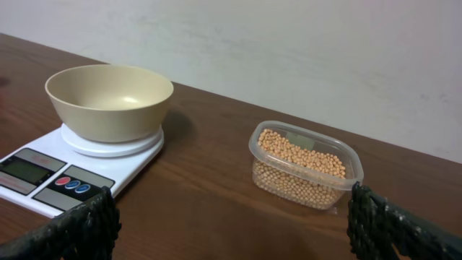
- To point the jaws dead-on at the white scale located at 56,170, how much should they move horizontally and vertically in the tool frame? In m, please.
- The gripper should go 0.216 meters left and 0.097 meters down.
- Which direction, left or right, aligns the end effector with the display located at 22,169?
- Pretty sure it's left.
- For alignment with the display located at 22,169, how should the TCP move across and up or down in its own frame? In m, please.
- The in-plane displacement from the gripper axis to the display located at 22,169 amounts to 0.255 meters left and 0.092 meters down.
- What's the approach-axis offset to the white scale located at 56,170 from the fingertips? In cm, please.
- Close to 16.9 centimeters.
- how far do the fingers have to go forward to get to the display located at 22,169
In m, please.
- Approx. 0.164 meters.
